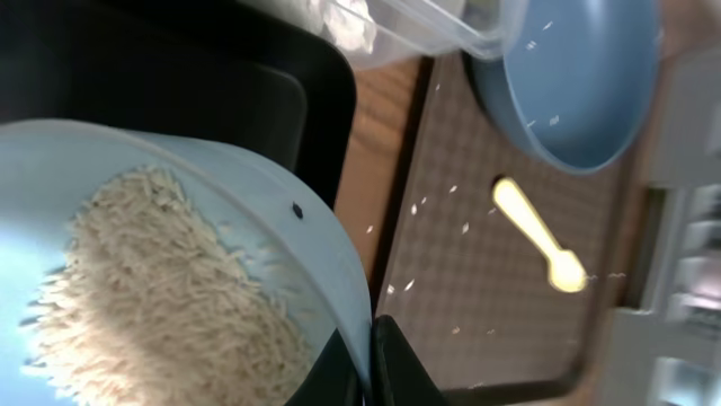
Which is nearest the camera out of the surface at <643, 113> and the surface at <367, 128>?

the surface at <367, 128>

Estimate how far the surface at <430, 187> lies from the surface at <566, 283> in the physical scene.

about 19.5 centimeters

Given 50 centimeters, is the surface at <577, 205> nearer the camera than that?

yes

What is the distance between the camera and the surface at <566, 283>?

about 35.5 centimeters

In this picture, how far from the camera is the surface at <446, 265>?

about 28.3 centimeters

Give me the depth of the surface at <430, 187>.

about 26.6 centimeters

